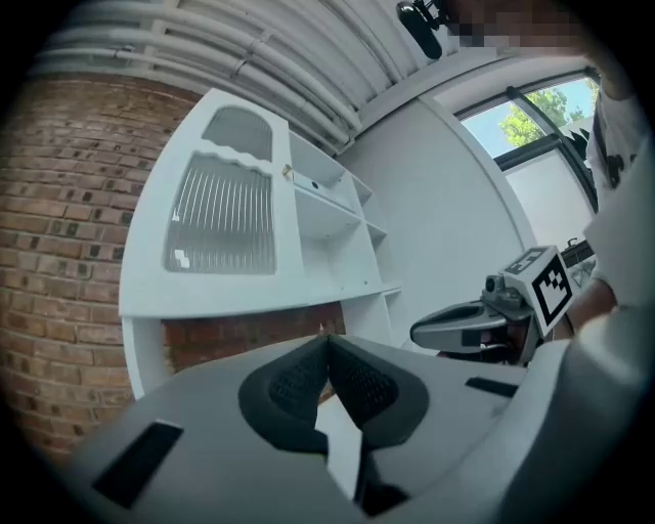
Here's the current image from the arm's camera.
**Question:** Estimate how far from the lens point [277, 128] is.
(a) 28 inches (b) 79 inches (c) 17 inches (d) 47 inches
**Answer:** (c)

**Question:** Quick one: depth of the door seen at [221, 217]?
(a) 16 inches (b) 10 inches (c) 6 inches (d) 3 inches
**Answer:** (b)

**Question:** From where this photo was taken, how far away is point [335, 307]?
(a) 35 inches (b) 19 inches
**Answer:** (a)

**Question:** What's the depth to point [387, 305]?
(a) 36 inches (b) 133 inches (c) 18 inches (d) 69 inches
**Answer:** (a)

**Question:** Find the distance between point [306, 248] and the camera.
(a) 7 inches (b) 29 inches (c) 15 inches
**Answer:** (b)

**Question:** Find the depth of point [317, 290].
(a) 12 inches (b) 8 inches (c) 18 inches (d) 28 inches
**Answer:** (d)

**Question:** how far is it point [317, 290] to the door seen at [221, 217]
(a) 13 inches (b) 21 inches (c) 5 inches (d) 8 inches
**Answer:** (b)

